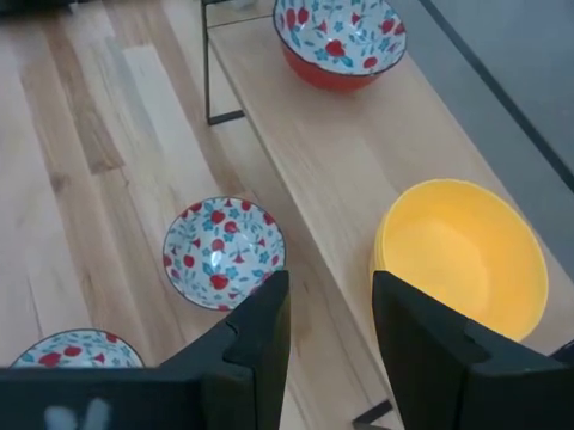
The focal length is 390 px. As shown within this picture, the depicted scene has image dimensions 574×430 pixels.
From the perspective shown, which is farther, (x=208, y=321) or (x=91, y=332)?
(x=208, y=321)

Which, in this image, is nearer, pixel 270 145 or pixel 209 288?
pixel 270 145

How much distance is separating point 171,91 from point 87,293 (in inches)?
11.19

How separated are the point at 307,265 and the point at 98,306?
22.9 cm

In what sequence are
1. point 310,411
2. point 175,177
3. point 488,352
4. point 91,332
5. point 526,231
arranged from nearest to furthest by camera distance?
point 488,352 < point 526,231 < point 91,332 < point 310,411 < point 175,177

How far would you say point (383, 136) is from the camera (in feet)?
1.20

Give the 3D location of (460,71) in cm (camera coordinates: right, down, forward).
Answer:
(88.1, -72.9, 193.5)

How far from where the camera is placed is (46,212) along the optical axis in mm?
433

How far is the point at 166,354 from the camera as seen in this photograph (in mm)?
392

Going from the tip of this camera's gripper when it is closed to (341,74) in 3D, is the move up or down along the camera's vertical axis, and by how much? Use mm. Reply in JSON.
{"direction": "up", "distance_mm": 139}

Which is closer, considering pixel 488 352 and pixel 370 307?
pixel 488 352

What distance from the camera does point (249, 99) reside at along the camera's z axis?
35.9 cm

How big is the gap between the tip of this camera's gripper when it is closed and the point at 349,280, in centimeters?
19.8

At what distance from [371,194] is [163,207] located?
0.25 m

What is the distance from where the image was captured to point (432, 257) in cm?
29.9

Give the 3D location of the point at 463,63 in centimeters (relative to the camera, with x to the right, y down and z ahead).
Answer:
(90.5, -77.6, 196.1)

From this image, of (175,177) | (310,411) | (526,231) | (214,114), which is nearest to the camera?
(526,231)

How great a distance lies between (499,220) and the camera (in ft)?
0.94

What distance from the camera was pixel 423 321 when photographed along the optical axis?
0.239 ft

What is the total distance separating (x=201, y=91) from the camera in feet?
1.77

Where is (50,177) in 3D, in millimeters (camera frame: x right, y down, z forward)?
(-273, -44, 451)

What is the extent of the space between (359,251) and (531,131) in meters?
1.92

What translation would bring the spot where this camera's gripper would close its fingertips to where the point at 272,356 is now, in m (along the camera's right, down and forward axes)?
(-0.015, 0.007, -0.037)

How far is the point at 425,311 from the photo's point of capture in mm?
78

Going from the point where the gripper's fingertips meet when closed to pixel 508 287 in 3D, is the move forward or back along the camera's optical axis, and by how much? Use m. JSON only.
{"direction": "forward", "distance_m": 0.171}

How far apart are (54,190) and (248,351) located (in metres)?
0.47

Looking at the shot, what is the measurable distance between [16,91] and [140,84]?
149 millimetres
